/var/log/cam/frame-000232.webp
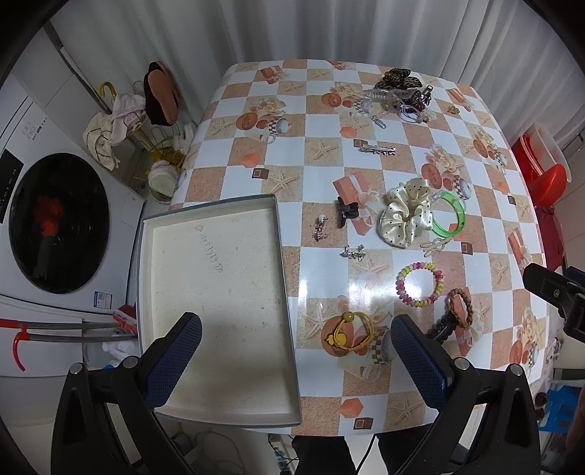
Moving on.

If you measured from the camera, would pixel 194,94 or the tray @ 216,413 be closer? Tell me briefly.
Going with the tray @ 216,413.
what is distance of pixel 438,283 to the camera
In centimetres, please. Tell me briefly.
It's about 27.1 centimetres away.
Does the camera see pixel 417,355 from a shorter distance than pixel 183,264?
Yes.
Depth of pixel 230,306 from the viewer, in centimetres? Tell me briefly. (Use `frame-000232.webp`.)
That's 27.6 centimetres.
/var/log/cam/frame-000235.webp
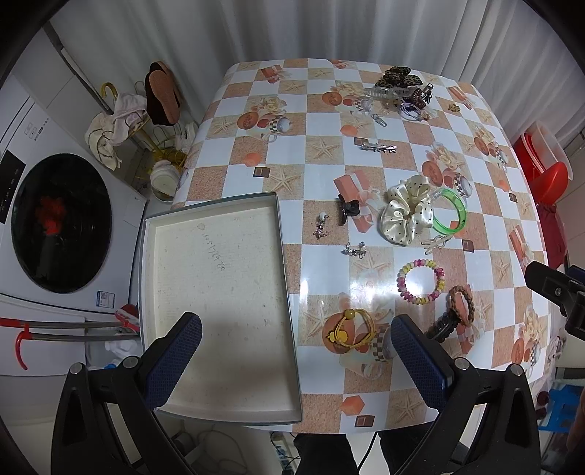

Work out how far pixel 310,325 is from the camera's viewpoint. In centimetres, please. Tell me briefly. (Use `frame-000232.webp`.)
Somewhere near 27.0 centimetres.
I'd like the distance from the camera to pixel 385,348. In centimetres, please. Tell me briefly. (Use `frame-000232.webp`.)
It's roughly 25.5 centimetres from the lens.
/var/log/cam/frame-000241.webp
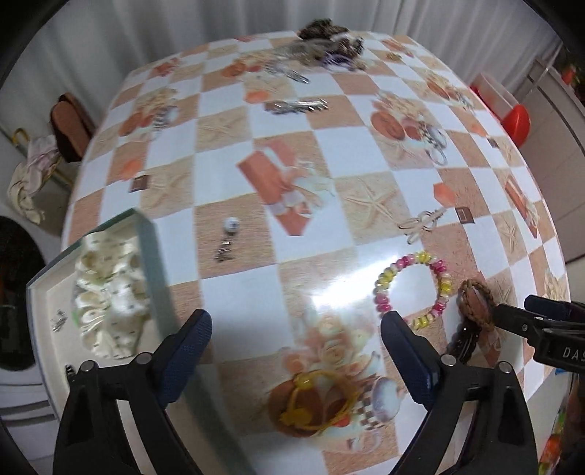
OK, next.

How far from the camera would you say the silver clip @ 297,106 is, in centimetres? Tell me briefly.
It's 22.7 centimetres away.
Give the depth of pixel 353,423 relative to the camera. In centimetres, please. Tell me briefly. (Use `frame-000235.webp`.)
22.7 centimetres or so.
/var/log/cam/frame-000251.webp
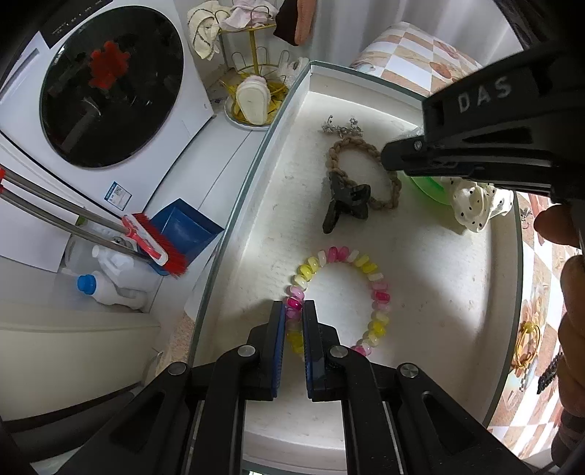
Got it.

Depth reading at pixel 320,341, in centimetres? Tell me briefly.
Around 8.6 centimetres.
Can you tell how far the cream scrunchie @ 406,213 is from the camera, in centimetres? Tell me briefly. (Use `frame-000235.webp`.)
Roughly 28.1 centimetres from the viewpoint.
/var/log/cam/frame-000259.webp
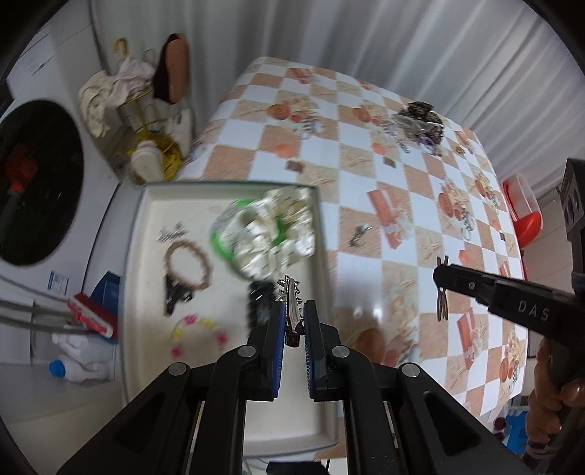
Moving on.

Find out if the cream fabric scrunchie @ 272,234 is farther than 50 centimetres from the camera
No.
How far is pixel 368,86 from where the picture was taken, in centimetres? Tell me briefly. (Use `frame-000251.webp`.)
The depth is 15.2 centimetres.
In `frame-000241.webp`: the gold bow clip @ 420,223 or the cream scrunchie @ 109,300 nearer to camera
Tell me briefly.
Looks like the cream scrunchie.
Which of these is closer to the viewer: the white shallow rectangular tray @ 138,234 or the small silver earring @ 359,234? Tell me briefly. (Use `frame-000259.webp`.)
Going with the white shallow rectangular tray.
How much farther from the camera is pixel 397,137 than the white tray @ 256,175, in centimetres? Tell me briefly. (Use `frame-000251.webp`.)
My estimate is 4.1 centimetres.
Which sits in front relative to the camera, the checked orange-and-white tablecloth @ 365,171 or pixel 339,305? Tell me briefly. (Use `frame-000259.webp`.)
Looks like pixel 339,305.
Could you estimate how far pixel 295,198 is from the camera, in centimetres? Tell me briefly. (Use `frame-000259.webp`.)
Somewhere near 20.9 centimetres.
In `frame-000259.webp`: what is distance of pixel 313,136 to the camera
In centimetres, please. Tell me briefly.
Somewhere near 33.5 centimetres.
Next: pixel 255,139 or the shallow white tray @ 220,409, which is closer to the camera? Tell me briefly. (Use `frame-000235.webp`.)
Going with the shallow white tray @ 220,409.
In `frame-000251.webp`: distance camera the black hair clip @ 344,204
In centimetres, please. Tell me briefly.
13.0 centimetres or so.
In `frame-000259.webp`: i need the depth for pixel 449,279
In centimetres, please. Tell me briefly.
Roughly 14.5 centimetres from the viewpoint.
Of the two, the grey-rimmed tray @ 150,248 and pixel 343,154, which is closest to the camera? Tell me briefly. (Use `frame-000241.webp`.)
Closer: the grey-rimmed tray @ 150,248
